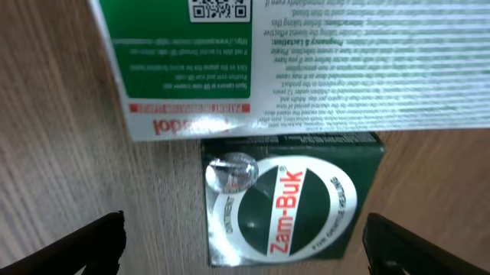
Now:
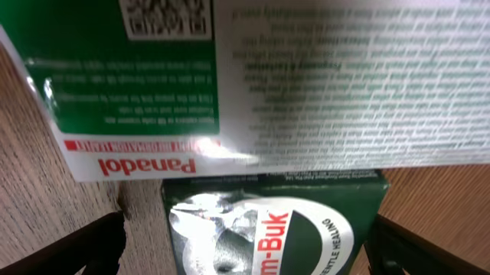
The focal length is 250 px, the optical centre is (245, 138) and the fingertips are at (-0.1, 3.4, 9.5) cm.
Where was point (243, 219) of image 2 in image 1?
[265, 176]
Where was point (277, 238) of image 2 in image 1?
[292, 196]
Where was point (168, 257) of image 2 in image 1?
[190, 228]
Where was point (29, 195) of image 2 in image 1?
[77, 166]
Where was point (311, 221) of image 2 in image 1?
[322, 179]
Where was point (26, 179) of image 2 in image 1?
[76, 151]
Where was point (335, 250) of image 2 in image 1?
[341, 208]
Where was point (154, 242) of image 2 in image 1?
[179, 213]
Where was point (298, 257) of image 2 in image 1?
[309, 215]
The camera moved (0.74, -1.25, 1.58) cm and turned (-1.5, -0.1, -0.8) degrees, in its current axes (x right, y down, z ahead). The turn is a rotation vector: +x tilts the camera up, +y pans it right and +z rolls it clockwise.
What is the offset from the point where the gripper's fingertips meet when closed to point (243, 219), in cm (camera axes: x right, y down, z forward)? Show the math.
Same point in image 1: (265, 176)
Lens distortion: small
With the camera's turn undone = (265, 176) rotated by (1.5, 0.1, 0.8) degrees = (265, 170)
Parallax in y = 170 − 219 = -49 px
Pixels from centre = 170 − 138 = 32 px
Depth = (focal length × move down − pixels from centre × move ahead) / parallax = (250 × (-1.25) − 32 × 1.58) / (-49) = (-312.5 − 50.56) / (-49) = -363.06 / (-49) = 7.4 cm
Right of the camera = (x − centre x) × depth / focal length = (243 − 245) × 7.4 / 250 = -0.1 cm
Down from the camera = (y − centre y) × depth / focal length = (219 − 138) × 7.4 / 250 = 2.4 cm
Offset = (right, down, depth) − fingertips = (-0.1, 2.4, 7.4) − (-0.1, 3.4, 9.5) = (0.0, -1.0, -2.1) cm
Between the fingers? maybe
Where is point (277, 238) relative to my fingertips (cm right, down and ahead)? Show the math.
Same point in image 1: (292, 196)
Lens distortion: small
With the camera's turn undone = (292, 196) rotated by (1.5, 0.1, 0.8) degrees = (291, 190)
Parallax in y = 190 − 238 = -48 px
Pixels from centre = 190 − 138 = 52 px
Depth = (focal length × move down − pixels from centre × move ahead) / parallax = (250 × (-1.25) − 52 × 1.58) / (-48) = (-312.5 − 82.16) / (-48) = -394.66 / (-48) = 8.2 cm
Right of the camera = (x − centre x) × depth / focal length = (277 − 245) × 8.2 / 250 = 1.0 cm
Down from the camera = (y − centre y) × depth / focal length = (238 − 138) × 8.2 / 250 = 3.3 cm
Offset = (right, down, depth) − fingertips = (1.0, 3.3, 8.2) − (-0.1, 3.4, 9.5) = (1.1, -0.1, -1.3) cm
Between the fingers? yes
